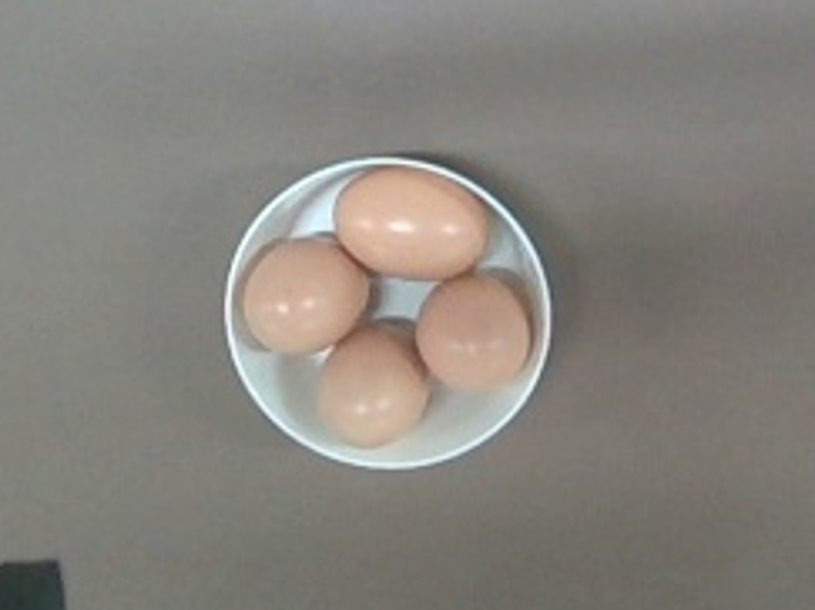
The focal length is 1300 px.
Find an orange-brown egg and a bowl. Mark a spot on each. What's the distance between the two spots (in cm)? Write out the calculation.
Orange-brown egg: at (477, 333), depth ≈ 47.1 cm
Bowl: at (461, 423), depth ≈ 48.5 cm
Difference across the image ≈ 3.7 cm
Depth difference = 48.5 − 47.1 = 1.4 cm
Total distance = √(difference across the image² + depth difference²) = √(3.7² + 1.4²) = 4.0 cm
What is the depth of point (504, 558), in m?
0.541
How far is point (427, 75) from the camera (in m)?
0.502
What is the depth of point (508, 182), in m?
0.510
